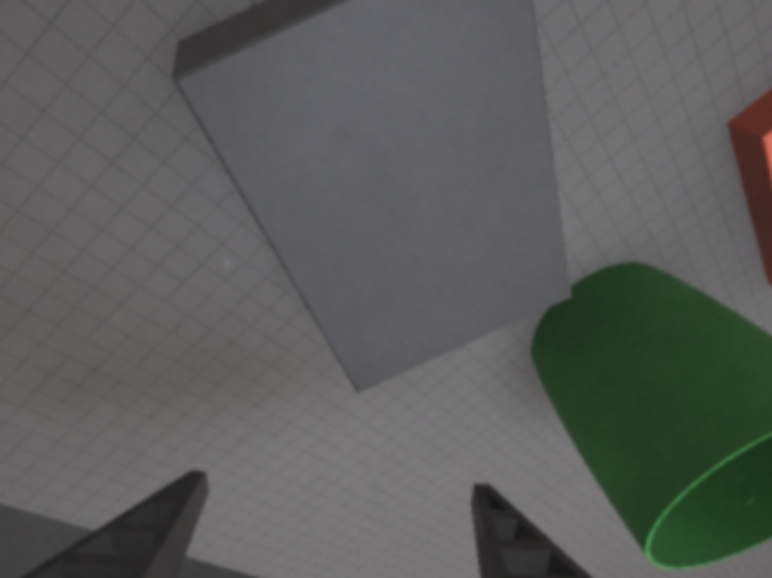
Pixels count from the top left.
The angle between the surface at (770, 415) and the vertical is 0°.
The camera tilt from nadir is 37°.
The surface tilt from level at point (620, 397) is 88°.
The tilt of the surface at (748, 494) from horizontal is 89°.
